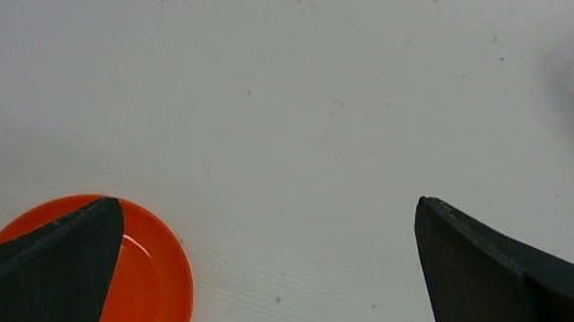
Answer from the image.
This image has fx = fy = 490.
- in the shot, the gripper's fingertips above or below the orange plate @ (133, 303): above
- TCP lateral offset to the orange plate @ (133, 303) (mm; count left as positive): 107
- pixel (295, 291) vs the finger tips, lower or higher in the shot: lower
